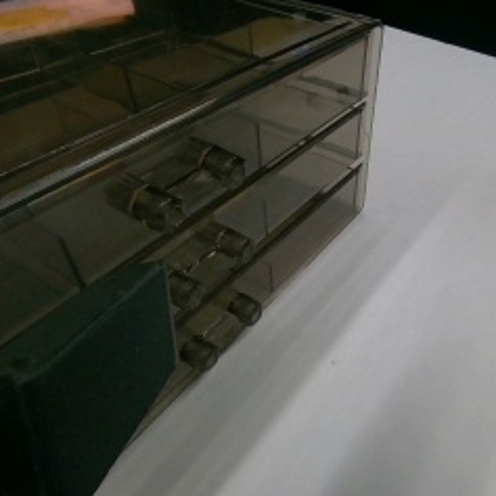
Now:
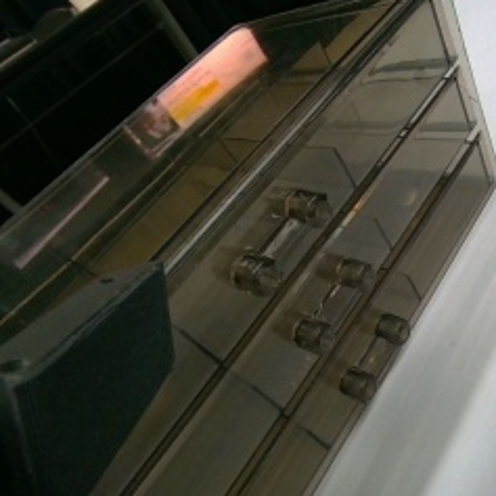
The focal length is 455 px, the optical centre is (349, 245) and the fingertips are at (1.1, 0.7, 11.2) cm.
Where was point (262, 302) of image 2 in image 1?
[153, 237]
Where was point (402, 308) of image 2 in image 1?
[256, 294]
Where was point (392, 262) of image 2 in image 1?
[262, 249]
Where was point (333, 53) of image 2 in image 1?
[258, 42]
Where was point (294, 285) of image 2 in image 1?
[177, 236]
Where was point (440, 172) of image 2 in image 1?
[318, 188]
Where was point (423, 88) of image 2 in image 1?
[331, 110]
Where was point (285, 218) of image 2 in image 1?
[196, 168]
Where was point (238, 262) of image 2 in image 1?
[141, 192]
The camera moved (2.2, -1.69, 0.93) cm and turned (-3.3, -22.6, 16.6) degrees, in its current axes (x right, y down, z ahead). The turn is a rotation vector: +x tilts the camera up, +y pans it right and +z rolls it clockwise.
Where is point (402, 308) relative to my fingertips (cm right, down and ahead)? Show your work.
Same point in image 1: (256, 294)
Lens distortion: small
With the camera's turn undone = (256, 294) rotated by (3.3, 22.6, -16.6) degrees = (450, 266)
Shift in x = 450 − 402 = 48 px
Pixels from centre = 450 − 349 = 101 px
Depth = (focal length × move right − pixels from centre × move ahead) / shift = (455 × 2.2 − 101 × 0.93) / 48 = (1001 − 93.93) / 48 = 907.07 / 48 = 18.9 cm
Right of the camera = (x − centre x) × depth / focal length = (402 − 349) × 18.9 / 455 = 2.2 cm
Down from the camera = (y − centre y) × depth / focal length = (308 − 245) × 18.9 / 455 = 2.6 cm
From the fingertips = (right, down, depth) − fingertips = (2.2, 2.6, 18.9) − (1.1, 0.7, 11.2) = (1.1, 1.9, 7.7) cm
Would closing now pinch that exact spot? no
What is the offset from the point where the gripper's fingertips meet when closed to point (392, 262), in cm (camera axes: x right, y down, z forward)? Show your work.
Same point in image 1: (262, 249)
Lens distortion: small
With the camera's turn undone = (262, 249) rotated by (3.3, 22.6, -16.6) degrees = (442, 221)
Shift in x = 442 − 392 = 50 px
Pixels from centre = 442 − 349 = 93 px
Depth = (focal length × move right − pixels from centre × move ahead) / shift = (455 × 2.2 − 93 × 0.93) / 50 = (1001 − 86.49) / 50 = 914.51 / 50 = 18.3 cm
Right of the camera = (x − centre x) × depth / focal length = (392 − 349) × 18.3 / 455 = 1.7 cm
Down from the camera = (y − centre y) × depth / focal length = (262 − 245) × 18.3 / 455 = 0.7 cm
From the fingertips = (right, down, depth) − fingertips = (1.7, 0.7, 18.3) − (1.1, 0.7, 11.2) = (0.6, 0.0, 7.1) cm
Would closing now pinch that exact spot? no
